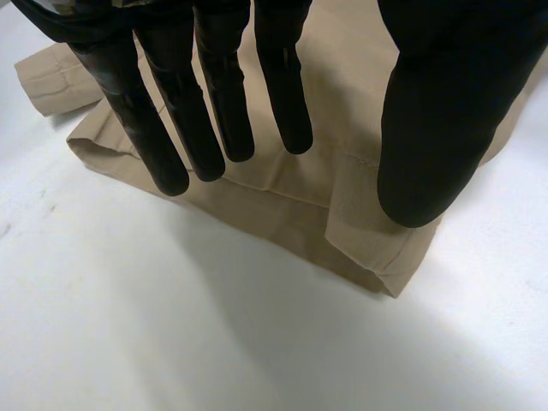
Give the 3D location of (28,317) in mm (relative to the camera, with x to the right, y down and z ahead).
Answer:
(-180, 79, 243)

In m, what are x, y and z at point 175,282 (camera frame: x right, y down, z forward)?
(-0.073, 0.055, 0.245)

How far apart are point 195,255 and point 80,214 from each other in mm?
102

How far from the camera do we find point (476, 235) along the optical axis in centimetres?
24.5

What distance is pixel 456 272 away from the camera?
235mm

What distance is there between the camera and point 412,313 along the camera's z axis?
22.6 centimetres

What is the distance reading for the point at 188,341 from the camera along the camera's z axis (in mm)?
229

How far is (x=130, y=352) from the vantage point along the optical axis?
9.02 inches

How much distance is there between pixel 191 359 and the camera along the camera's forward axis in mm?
224

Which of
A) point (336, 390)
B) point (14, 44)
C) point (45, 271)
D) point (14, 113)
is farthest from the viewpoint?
point (14, 44)

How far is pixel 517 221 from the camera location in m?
0.247

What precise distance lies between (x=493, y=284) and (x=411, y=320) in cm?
6.4

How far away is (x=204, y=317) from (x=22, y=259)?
0.509 feet

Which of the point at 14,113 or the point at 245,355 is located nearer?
the point at 245,355

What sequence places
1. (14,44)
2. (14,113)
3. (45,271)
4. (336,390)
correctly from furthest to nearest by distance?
(14,44) > (14,113) > (45,271) > (336,390)

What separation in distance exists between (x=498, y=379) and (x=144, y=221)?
267 mm

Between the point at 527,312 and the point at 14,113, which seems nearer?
the point at 527,312

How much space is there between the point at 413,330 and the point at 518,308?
71 mm

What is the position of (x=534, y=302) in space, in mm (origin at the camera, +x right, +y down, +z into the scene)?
(173, 63, 222)

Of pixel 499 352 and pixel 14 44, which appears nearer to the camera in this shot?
pixel 499 352

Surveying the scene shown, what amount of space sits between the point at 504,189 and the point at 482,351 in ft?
0.411

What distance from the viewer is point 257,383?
0.707 feet

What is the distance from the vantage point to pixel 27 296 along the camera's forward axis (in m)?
0.248
